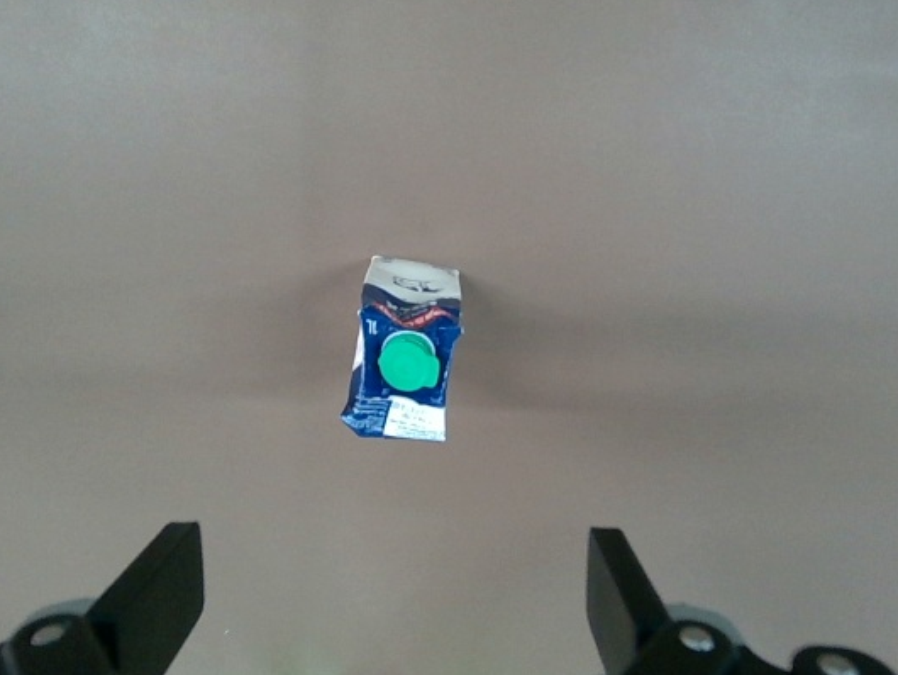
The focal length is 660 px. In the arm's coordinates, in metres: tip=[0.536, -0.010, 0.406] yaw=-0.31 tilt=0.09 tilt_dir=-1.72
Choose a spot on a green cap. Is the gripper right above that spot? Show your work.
Green cap: at (409, 357)
Spot straight below the gripper: (416, 327)
Error right in the image ~ -0.005 m
Error up in the image ~ -0.015 m
Image right, in the arm's axes = (cos(yaw), sin(yaw)) = (cos(-0.31), sin(-0.31)) = (0.952, -0.305)
Image up, in the arm's axes = (-sin(yaw), cos(yaw)) = (0.305, 0.952)
Move = error right * image right + error up * image up = -0.005 * (0.952, -0.305) + (-0.015) * (0.305, 0.952) = (-0.009, -0.013) m
Target = tip + move = (0.536, -0.010) + (-0.009, -0.013) = (0.527, -0.023) m
Distance to move = sqrt((-0.009)**2 + (-0.013)**2) = 0.016 m
Lined up (within 0.02 m)? 0.016 < 0.02, so yes
